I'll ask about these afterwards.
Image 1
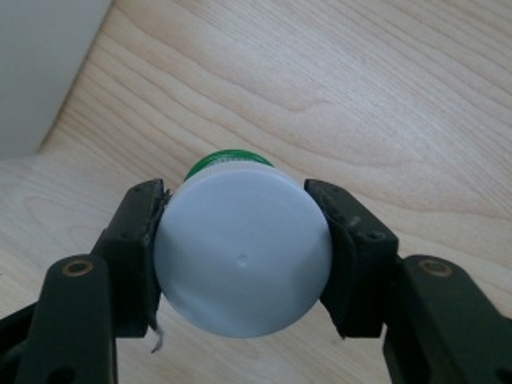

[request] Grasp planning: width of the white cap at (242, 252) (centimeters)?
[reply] 4.1
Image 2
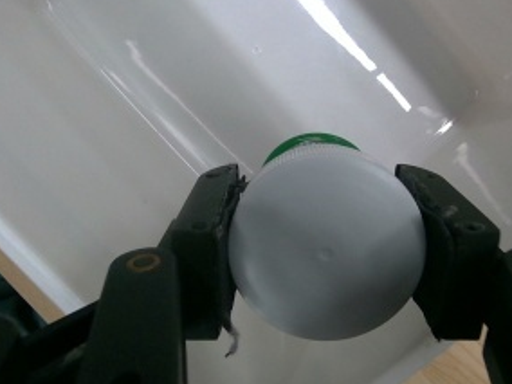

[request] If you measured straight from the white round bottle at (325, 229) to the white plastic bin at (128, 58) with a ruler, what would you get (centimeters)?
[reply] 18.9
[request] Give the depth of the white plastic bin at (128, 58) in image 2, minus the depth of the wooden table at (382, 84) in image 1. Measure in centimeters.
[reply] 5.7
